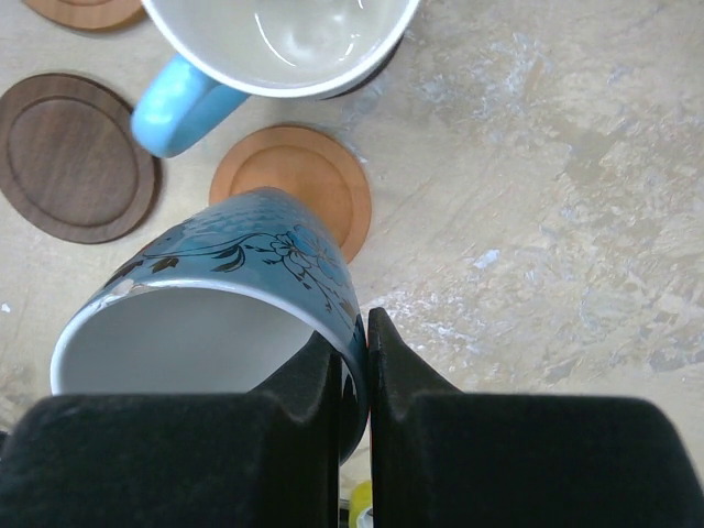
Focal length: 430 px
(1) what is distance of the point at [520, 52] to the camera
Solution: 0.221 m.
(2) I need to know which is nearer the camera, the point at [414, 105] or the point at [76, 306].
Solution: The point at [414, 105].
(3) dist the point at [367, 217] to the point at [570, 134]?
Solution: 0.120 m.
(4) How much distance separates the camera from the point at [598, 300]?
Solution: 0.269 m.
